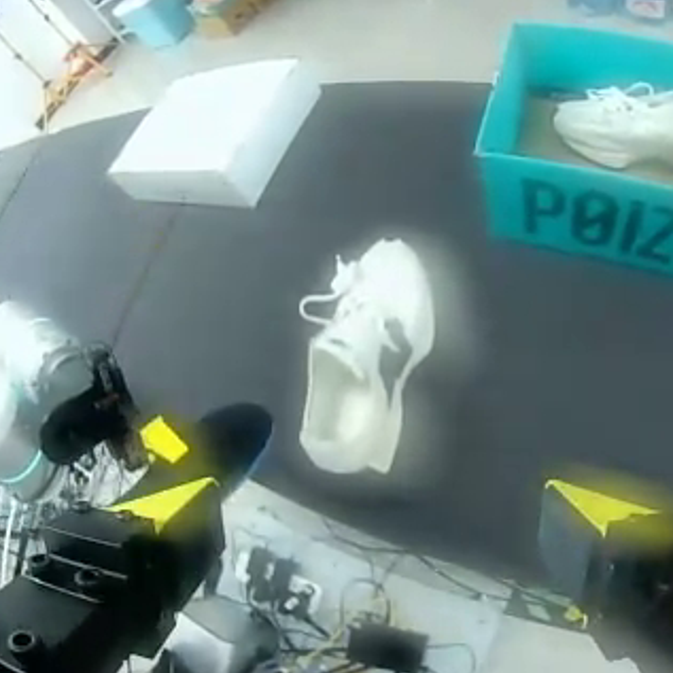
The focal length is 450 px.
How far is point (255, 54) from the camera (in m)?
2.393
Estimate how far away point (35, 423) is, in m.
0.375
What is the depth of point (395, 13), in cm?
213.9
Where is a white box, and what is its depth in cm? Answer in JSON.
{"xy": [211, 145], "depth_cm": 67.7}
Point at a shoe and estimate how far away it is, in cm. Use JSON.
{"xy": [366, 351], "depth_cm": 45.5}
